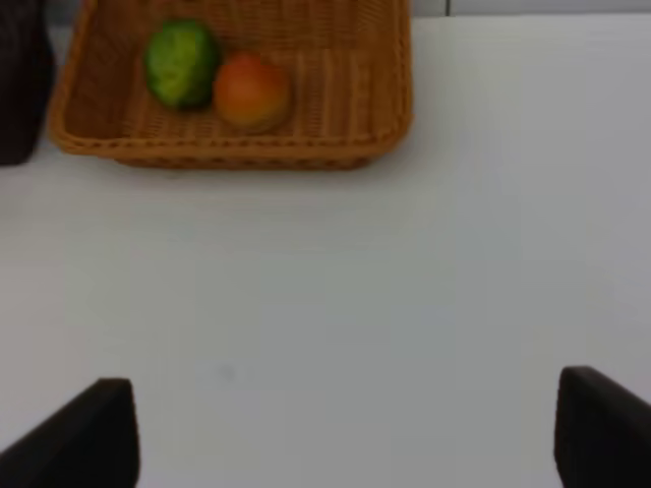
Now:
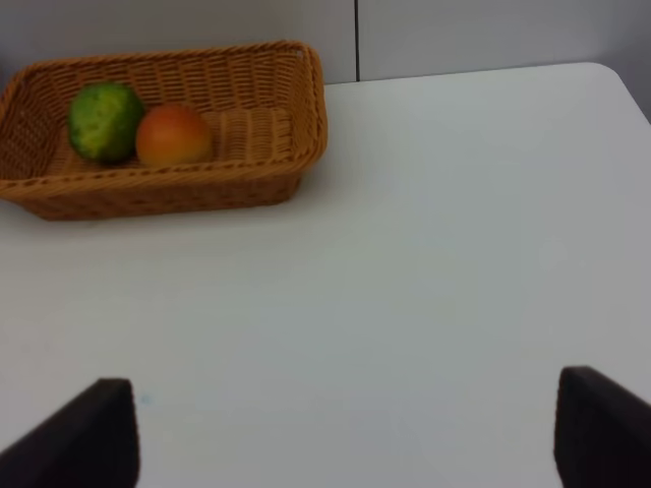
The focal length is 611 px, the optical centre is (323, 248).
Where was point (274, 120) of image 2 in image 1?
[354, 66]
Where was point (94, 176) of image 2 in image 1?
[176, 142]
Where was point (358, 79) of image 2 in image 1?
[449, 13]
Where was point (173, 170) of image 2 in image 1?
[253, 140]
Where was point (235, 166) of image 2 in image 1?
[315, 144]
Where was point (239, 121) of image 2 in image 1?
[317, 65]
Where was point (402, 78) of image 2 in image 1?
[497, 14]
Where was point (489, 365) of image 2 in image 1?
[550, 375]
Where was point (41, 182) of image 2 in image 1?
[125, 144]
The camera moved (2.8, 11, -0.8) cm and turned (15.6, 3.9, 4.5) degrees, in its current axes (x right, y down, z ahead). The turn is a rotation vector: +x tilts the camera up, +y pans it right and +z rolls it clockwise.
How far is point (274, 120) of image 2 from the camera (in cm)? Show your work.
Match in image 1: (354, 66)
Lens distortion: small
Corrected for the turn = (354, 66) rotated by (-15.6, -3.9, -4.5) degrees = (304, 237)
Parallax in y = 237 - 120 = 117 px
Pixels from centre = 237 - 248 = -11 px
Depth = (focal length * move down - pixels from centre * move ahead) / parallax = (611 * 11 - (-11) * (-0.8)) / 117 = (6721 - 8.8) / 117 = 6712.2 / 117 = 57.4 cm
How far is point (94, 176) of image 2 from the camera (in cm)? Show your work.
Match in image 1: (176, 142)
Lens distortion: small
Corrected for the turn = (176, 142) rotated by (-15.6, -3.9, -4.5) degrees = (131, 323)
Parallax in y = 323 - 176 = 147 px
Pixels from centre = 323 - 248 = 75 px
Depth = (focal length * move down - pixels from centre * move ahead) / parallax = (611 * 11 - 75 * (-0.8)) / 147 = (6721 - (-60)) / 147 = 6781 / 147 = 46.1 cm
